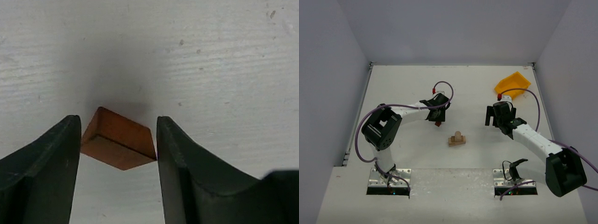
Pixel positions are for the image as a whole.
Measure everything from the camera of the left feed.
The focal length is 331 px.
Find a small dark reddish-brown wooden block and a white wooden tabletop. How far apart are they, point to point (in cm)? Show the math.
Small dark reddish-brown wooden block: pixel (120, 140), depth ≈ 15.1 cm
White wooden tabletop: pixel (238, 7), depth ≈ 15.2 cm
Difference in the image plane ≈ 8.2 cm
Depth difference = 15.2 - 15.1 = 0.1 cm
Straight-line distance = √(difference in the image plane² + depth difference²) = √(8.2² + 0.1²) = 8.2 cm
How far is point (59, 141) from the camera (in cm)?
10.9
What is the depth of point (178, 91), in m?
0.163
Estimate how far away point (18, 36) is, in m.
0.151
